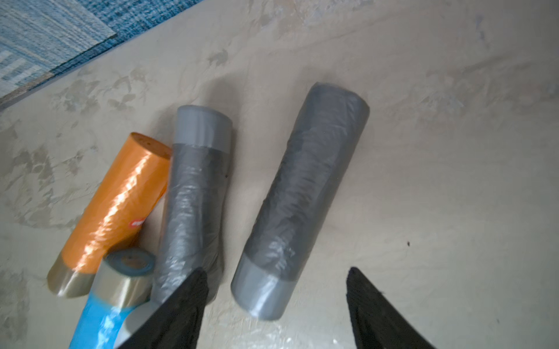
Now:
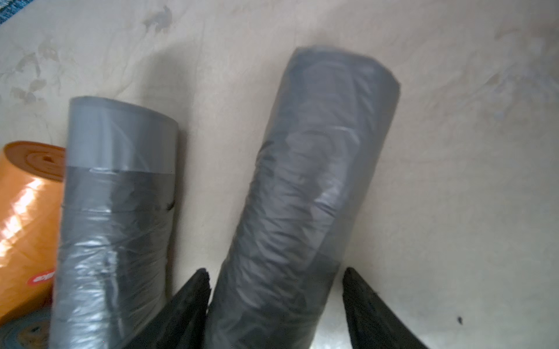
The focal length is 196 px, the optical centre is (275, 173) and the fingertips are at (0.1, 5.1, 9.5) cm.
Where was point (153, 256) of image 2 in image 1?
[218, 203]
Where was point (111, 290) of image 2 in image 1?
[198, 216]
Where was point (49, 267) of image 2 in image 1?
[142, 216]
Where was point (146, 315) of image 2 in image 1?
[212, 240]
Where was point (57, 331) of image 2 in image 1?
[169, 237]
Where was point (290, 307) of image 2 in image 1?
[306, 217]
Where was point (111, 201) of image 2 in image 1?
[202, 164]
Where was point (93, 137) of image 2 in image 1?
[194, 127]
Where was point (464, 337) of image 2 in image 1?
[411, 254]
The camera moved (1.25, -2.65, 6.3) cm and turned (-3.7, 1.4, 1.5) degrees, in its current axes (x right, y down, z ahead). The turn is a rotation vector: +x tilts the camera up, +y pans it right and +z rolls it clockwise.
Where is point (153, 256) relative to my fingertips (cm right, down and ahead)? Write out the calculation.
In image 1: (218, 203)
Lens distortion: small
Corrected for the turn = (218, 203) rotated by (3.7, -1.4, -1.5) degrees = (214, 192)
Parallax in y = 192 - 256 = -64 px
Pixels from centre = 192 - 173 = 19 px
Depth = (focal length * move down - pixels from centre * move ahead) / parallax = (196 * (-2.65) - 19 * 6.3) / (-64) = (-519.4 - 119.7) / (-64) = -639.1 / (-64) = 10.0 cm
Right of the camera: about -6.2 cm
Down from the camera: about 4.0 cm
From the fingertips = (right, down, depth) - fingertips = (-6.2, 4.0, 10.0) - (0.1, 5.1, 9.5) = (-6.3, -1.1, 0.5) cm
Between the fingers? no
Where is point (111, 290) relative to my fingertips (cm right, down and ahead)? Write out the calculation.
In image 1: (198, 216)
Lens distortion: small
Corrected for the turn = (198, 216) rotated by (3.7, -1.4, -1.5) degrees = (194, 205)
Parallax in y = 205 - 290 = -85 px
Pixels from centre = 205 - 173 = 32 px
Depth = (focal length * move down - pixels from centre * move ahead) / parallax = (196 * (-2.65) - 32 * 6.3) / (-85) = (-519.4 - 201.6) / (-85) = -721 / (-85) = 8.5 cm
Right of the camera: about -7.2 cm
Down from the camera: about 4.8 cm
From the fingertips = (right, down, depth) - fingertips = (-7.2, 4.8, 8.5) - (0.1, 5.1, 9.5) = (-7.3, -0.3, -1.0) cm
Between the fingers? no
